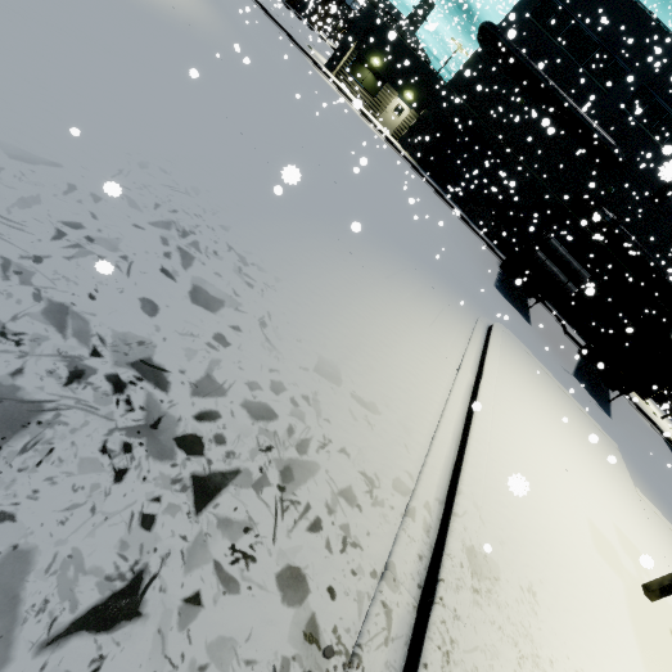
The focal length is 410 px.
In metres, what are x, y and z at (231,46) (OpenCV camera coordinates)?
(-3.48, -9.80, 13.50)

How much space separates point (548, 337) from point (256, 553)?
62.1 ft

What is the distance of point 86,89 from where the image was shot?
557cm

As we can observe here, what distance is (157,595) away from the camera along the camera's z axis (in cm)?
255

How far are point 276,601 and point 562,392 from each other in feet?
37.4

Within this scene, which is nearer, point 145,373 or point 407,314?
point 145,373

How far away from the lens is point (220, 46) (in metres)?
12.4

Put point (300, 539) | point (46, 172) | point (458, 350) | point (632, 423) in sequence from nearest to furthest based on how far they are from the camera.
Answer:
point (300, 539)
point (46, 172)
point (458, 350)
point (632, 423)

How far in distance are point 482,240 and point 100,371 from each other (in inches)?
1042

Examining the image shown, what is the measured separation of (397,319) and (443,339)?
1594 mm

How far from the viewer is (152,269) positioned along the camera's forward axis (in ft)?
13.8

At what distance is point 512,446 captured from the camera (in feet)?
22.1

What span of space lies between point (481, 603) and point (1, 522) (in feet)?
12.3

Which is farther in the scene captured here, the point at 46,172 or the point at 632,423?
the point at 632,423

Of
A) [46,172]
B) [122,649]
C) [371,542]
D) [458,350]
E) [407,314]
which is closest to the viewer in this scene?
[122,649]

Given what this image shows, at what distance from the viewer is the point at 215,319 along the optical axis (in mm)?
4342

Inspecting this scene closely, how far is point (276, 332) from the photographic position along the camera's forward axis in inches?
193

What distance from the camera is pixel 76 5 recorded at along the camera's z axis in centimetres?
714

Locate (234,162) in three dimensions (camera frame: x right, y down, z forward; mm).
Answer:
(-1795, -3132, 7311)

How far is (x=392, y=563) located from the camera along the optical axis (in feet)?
12.3

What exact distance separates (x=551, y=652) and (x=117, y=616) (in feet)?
13.2

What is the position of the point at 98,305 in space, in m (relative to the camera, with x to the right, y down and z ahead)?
(-1.94, -0.27, 3.53)
